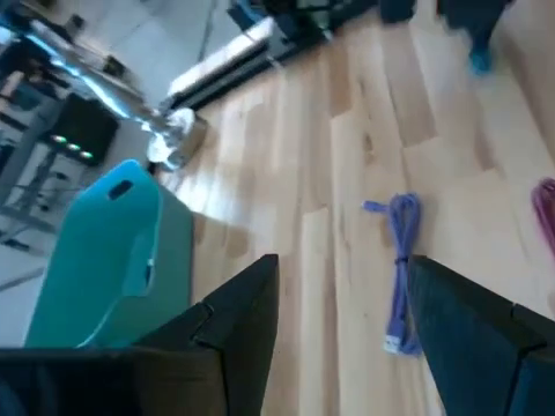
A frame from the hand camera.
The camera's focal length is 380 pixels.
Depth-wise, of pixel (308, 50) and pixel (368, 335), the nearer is pixel (368, 335).
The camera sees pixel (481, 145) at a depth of 36 cm.
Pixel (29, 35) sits 57 cm from the camera.
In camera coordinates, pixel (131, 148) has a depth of 334 cm.
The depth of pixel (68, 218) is 62 cm.
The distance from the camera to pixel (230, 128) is 69 cm.
